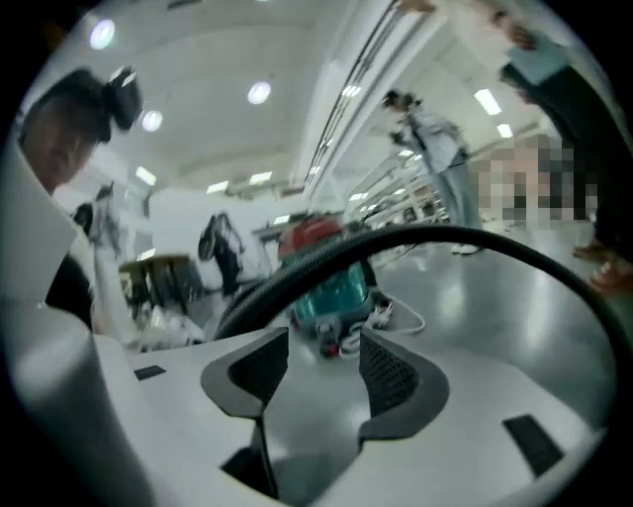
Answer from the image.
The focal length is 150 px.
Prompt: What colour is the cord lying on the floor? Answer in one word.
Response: White

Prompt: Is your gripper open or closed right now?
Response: It is open.

Prompt: How far into the scene is the point at 333,233, counting from the camera? Report lengths in centimetres.
Response: 49.9 centimeters

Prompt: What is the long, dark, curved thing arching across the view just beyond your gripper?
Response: It looks like a flexible black hose.

